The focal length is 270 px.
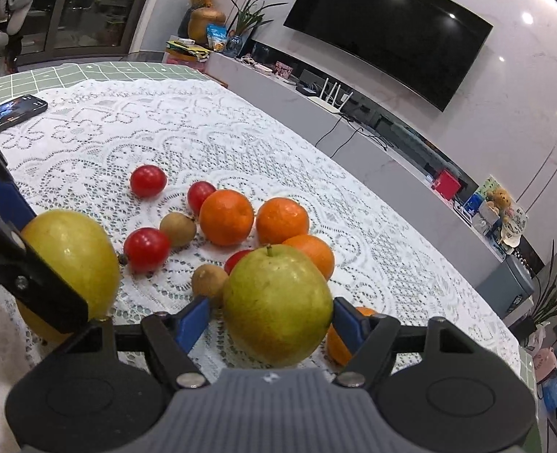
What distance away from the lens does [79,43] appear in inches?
64.80

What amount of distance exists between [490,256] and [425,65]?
113.2cm

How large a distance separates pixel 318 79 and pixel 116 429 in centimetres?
197.3

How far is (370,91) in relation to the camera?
1.53 metres

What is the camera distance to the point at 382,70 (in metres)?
1.37

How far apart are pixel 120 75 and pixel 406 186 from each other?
1.39 metres

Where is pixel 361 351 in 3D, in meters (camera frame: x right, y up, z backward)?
(0.024, -0.035, -0.069)

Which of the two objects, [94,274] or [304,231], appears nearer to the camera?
[94,274]

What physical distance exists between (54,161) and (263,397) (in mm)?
314

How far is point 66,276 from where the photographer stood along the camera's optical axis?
0.09m

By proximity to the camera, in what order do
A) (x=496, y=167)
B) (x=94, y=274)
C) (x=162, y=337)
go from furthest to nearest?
(x=496, y=167) → (x=94, y=274) → (x=162, y=337)

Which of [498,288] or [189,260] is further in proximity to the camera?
[498,288]

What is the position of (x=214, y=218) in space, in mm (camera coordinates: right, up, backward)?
(-50, 7, -209)

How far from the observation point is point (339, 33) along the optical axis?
140.8 cm

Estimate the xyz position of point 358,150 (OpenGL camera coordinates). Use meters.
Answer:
(0.451, 0.429, -1.458)

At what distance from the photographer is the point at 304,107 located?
61.12 inches

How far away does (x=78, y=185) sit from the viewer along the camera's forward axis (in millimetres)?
213

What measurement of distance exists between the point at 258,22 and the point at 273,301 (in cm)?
228.7

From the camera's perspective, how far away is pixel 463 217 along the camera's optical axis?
4.174ft

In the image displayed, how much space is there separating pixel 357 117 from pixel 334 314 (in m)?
1.75

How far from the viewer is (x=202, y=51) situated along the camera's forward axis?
174.0cm

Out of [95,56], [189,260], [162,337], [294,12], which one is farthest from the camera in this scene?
[95,56]

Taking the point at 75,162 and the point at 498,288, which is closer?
the point at 75,162
